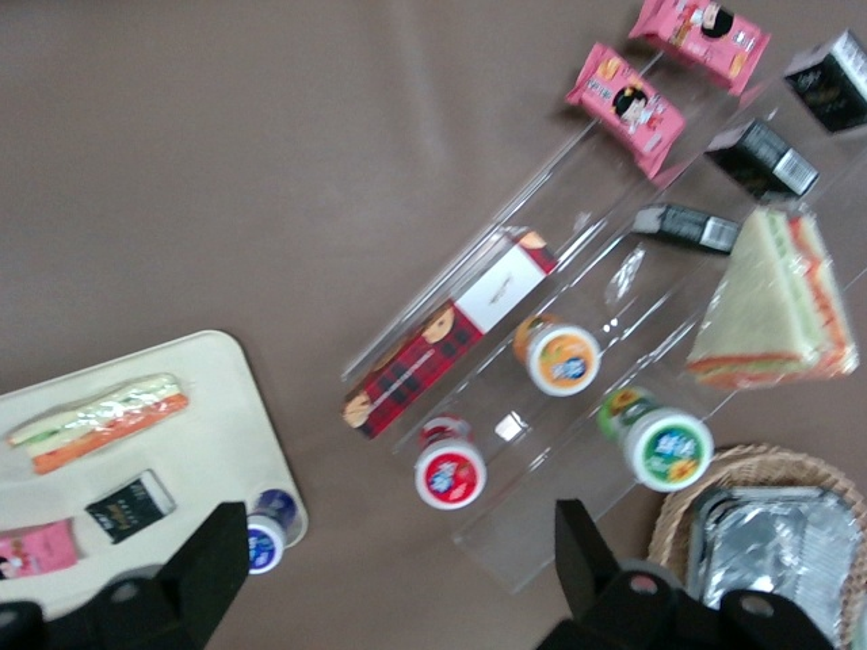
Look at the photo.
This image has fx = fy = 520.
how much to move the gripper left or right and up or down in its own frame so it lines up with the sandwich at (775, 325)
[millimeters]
Go 233 mm to the right and 29 mm up.

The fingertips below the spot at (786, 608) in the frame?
No.

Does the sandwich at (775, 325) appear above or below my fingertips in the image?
In the image, the sandwich at (775, 325) is above the fingertips.

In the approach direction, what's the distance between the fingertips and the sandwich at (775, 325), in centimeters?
Looks like 19.7 cm.

